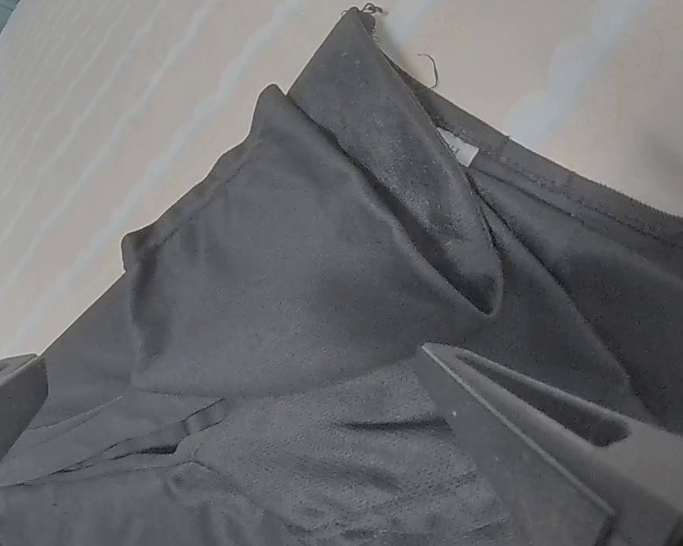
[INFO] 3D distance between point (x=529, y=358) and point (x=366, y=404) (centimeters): 5.8
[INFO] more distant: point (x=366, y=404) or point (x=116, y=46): point (x=116, y=46)
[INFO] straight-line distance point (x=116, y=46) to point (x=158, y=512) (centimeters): 39.4
